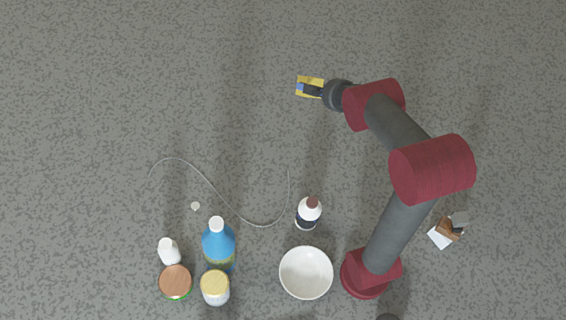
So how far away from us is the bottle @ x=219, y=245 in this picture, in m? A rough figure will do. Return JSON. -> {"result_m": 1.1}
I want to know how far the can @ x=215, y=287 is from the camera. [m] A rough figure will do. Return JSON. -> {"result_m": 1.2}
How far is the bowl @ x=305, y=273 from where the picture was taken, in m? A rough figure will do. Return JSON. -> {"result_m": 1.3}
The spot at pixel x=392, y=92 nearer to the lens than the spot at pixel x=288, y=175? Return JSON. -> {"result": true}
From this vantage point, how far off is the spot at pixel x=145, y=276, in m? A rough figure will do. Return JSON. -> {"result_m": 1.3}
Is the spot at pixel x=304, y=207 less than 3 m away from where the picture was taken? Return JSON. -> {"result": true}
